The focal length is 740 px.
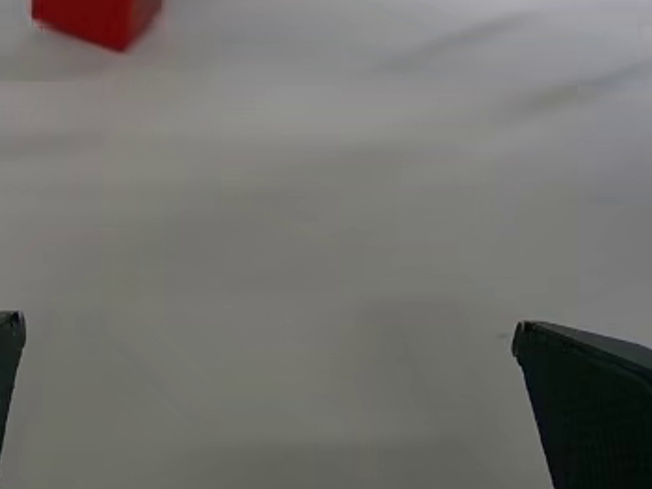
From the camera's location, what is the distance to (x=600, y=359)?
0.086m

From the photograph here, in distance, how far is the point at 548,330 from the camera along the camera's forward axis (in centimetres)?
9.9

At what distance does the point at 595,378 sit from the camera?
0.085 m

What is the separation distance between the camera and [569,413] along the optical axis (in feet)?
0.299
